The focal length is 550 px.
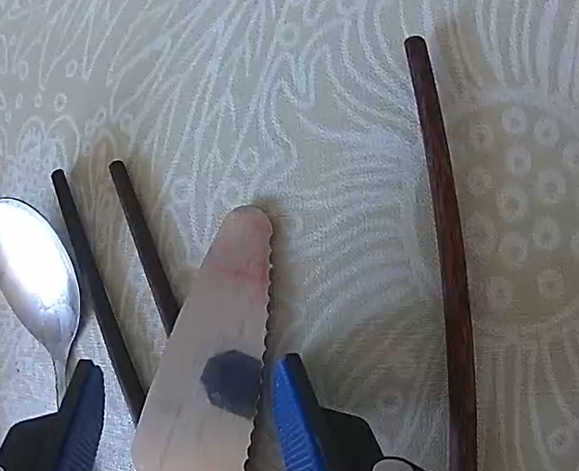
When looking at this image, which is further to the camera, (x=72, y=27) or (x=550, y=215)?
(x=72, y=27)

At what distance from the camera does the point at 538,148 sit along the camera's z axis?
0.350ft

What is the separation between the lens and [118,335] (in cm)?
16.2

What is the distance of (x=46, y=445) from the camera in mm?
84

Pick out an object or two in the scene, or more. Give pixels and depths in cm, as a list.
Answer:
- utensils [418,75]: 11.4 cm
- spoon [32,269]: 16.5 cm

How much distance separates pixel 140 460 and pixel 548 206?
0.123m

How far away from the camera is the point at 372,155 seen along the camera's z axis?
0.414 feet

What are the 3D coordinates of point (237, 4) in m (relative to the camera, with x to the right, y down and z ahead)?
(-0.013, -0.066, 0.149)

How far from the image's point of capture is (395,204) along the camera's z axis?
123mm

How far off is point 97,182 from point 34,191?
0.039 meters

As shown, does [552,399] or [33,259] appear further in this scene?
[33,259]

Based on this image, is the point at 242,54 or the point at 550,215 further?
the point at 242,54

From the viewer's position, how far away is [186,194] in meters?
0.154

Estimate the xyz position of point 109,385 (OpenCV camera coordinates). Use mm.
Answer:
(-57, 48, 165)

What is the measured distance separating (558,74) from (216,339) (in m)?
0.104

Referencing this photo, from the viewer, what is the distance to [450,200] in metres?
0.110

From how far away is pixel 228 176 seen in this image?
147 mm
